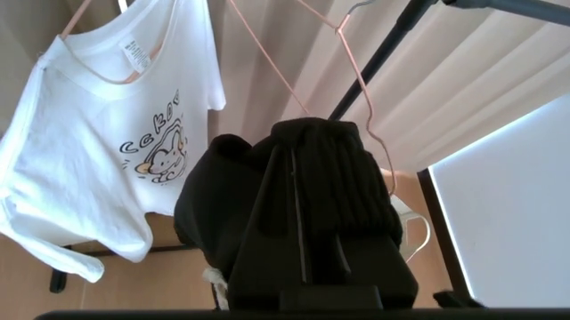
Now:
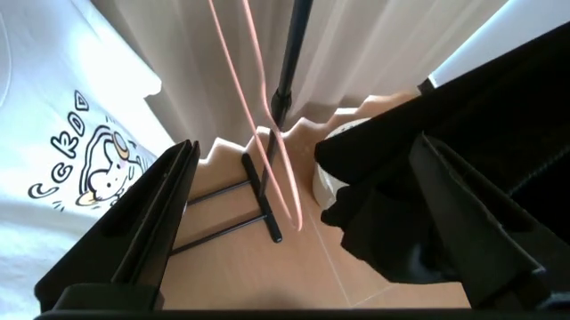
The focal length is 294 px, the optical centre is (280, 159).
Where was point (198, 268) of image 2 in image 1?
[176, 273]
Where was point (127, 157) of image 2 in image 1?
[181, 149]
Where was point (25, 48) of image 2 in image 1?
[171, 54]
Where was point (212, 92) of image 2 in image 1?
[251, 124]
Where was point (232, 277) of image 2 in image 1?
[204, 292]
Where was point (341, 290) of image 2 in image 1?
out of view
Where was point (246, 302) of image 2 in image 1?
out of view
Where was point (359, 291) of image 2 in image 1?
out of view
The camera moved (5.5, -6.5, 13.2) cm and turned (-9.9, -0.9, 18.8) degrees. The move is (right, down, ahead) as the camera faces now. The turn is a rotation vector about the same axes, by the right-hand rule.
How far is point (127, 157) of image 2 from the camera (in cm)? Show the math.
Match in image 1: (181, 149)
Lens distortion: small
Without the rotation = (181, 149) rotated by (9.9, 0.9, -18.8) degrees = (179, 131)
Shift in x = 179 − 127 = 52 px
Pixels from centre = 179 − 280 = -101 px
Depth = (focal length × move right − pixels from centre × move ahead) ÷ shift = (294 × 5.5 − (-101) × 13.2) ÷ 52 = (1617 − (-1333.2)) ÷ 52 = 2950.2 ÷ 52 = 56.7 cm
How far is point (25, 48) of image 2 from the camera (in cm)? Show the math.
Match in image 1: (171, 54)
Lens distortion: small
Without the rotation = (171, 54) rotated by (9.9, 0.9, -18.8) degrees = (131, 39)
Shift in x = 131 − 25 = 106 px
Pixels from centre = 131 − 280 = -149 px
Depth = (focal length × move right − pixels from centre × move ahead) ÷ shift = (294 × 5.5 − (-149) × 13.2) ÷ 106 = (1617 − (-1966.8)) ÷ 106 = 3583.8 ÷ 106 = 33.8 cm
